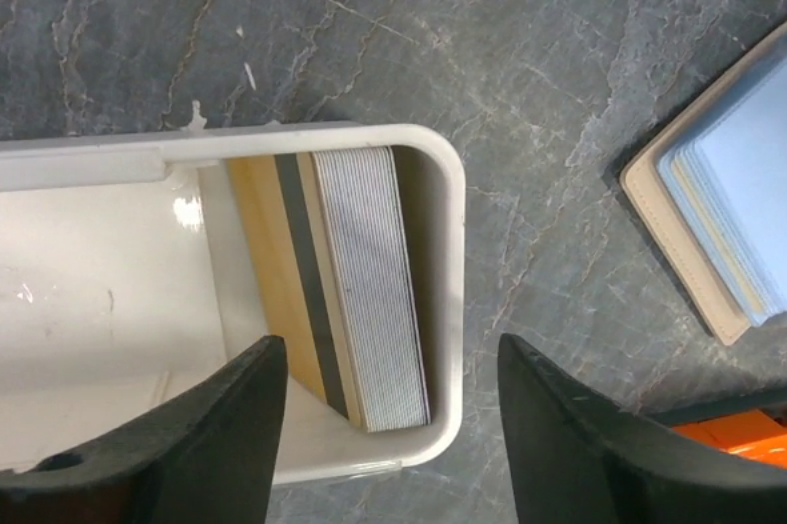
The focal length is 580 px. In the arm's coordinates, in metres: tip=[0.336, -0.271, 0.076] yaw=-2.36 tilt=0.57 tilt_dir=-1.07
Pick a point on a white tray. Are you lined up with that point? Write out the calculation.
White tray: at (40, 299)
Spot straight below the gripper: (384, 332)
Offset right in the picture ~ -0.107 m
Offset up in the picture ~ -0.003 m
Picture right, in the arm's axes = (cos(yaw), sin(yaw)) = (cos(-2.36), sin(-2.36)) = (-0.710, -0.704)
Picture up, in the arm's axes = (-sin(yaw), cos(yaw)) = (0.704, -0.710)
Move = offset right * picture right + offset up * picture up = -0.107 * (-0.710, -0.704) + (-0.003) * (0.704, -0.710) = (0.074, 0.077) m
Target = tip + move = (0.336, -0.271) + (0.074, 0.077) = (0.410, -0.194) m
Length of the move = sqrt(0.074**2 + 0.077**2) = 0.107 m
Lined up (within 0.02 m)? 0.107 >= 0.02, so no
